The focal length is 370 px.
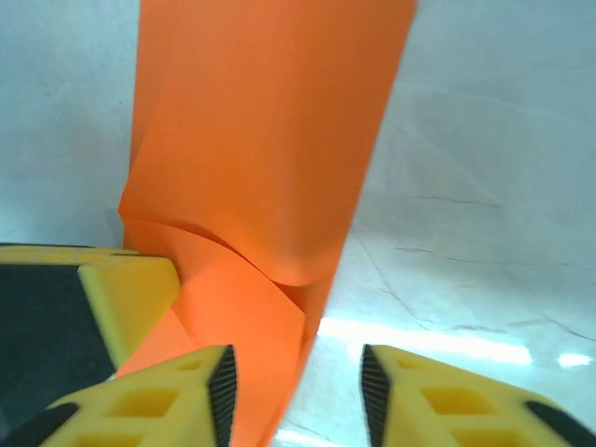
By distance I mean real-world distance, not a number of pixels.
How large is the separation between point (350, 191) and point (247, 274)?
0.052 m

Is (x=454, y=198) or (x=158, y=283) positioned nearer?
(x=454, y=198)

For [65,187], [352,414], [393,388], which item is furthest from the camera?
[65,187]

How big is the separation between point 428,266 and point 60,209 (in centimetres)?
17.0

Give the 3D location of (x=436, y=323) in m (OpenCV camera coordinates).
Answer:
(0.045, 0.033, 0.120)

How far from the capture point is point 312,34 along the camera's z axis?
0.372ft

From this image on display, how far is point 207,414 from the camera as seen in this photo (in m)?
0.069

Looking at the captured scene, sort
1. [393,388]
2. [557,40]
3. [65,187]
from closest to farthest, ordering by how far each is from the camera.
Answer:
[393,388] < [557,40] < [65,187]

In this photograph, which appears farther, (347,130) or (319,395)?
(319,395)

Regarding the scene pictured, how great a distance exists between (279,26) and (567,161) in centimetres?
9.1

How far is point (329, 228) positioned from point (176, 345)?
0.306 feet

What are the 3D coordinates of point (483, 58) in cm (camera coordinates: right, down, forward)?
(5.0, -4.4, 9.9)

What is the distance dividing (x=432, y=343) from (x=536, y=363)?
0.030 meters

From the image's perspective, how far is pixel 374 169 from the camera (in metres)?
0.116

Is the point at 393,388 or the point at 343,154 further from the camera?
the point at 343,154

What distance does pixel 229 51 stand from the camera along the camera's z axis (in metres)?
0.125

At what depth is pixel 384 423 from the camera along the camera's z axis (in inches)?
2.88

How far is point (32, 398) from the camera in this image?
103 millimetres

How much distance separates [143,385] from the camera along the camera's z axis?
0.070 meters

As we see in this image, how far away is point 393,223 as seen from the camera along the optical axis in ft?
0.387

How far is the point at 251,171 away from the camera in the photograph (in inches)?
5.23

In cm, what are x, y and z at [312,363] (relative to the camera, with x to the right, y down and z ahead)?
(0.6, 5.4, 14.2)

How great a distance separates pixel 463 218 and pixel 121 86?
13.6cm
